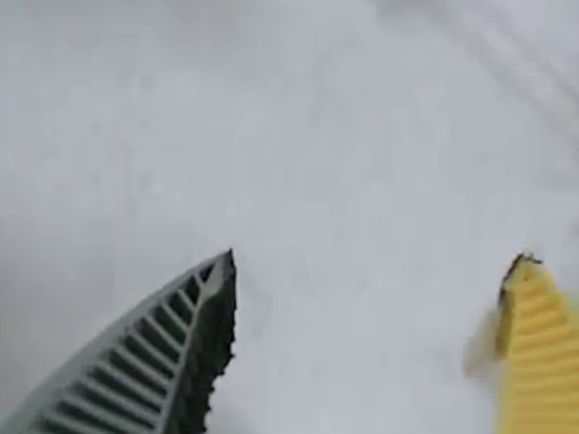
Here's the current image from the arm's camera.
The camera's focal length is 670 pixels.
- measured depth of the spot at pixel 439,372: 23 cm
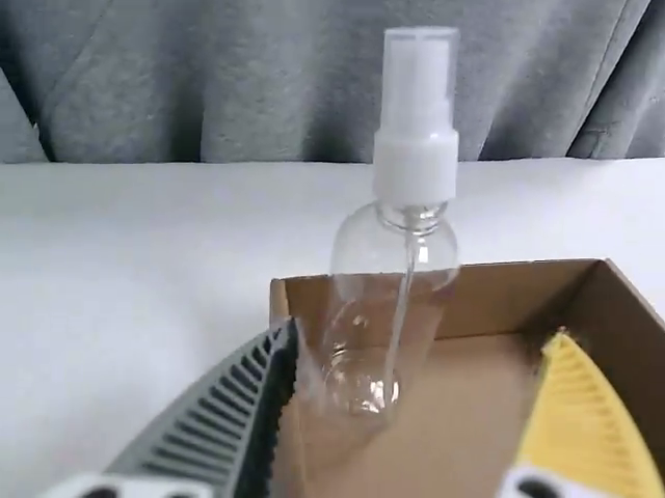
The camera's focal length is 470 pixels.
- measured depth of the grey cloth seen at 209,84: 34 cm
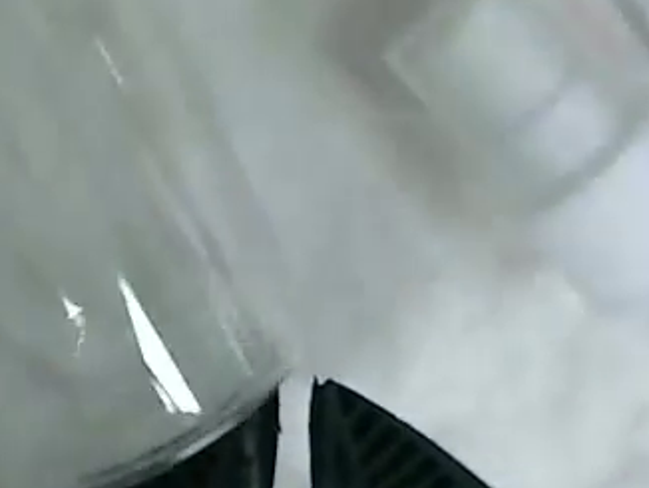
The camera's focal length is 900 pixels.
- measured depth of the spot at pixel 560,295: 13 cm
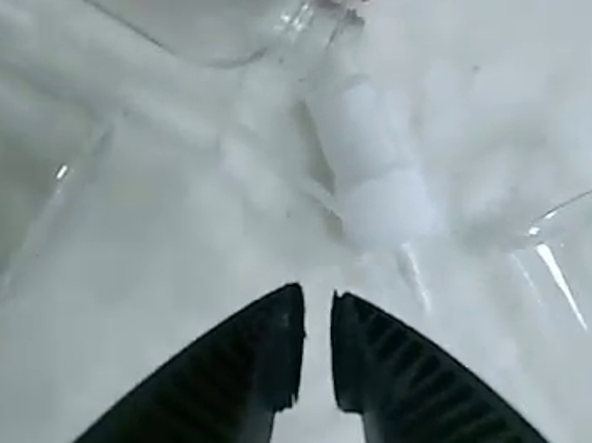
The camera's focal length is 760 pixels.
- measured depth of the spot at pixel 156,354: 19 cm
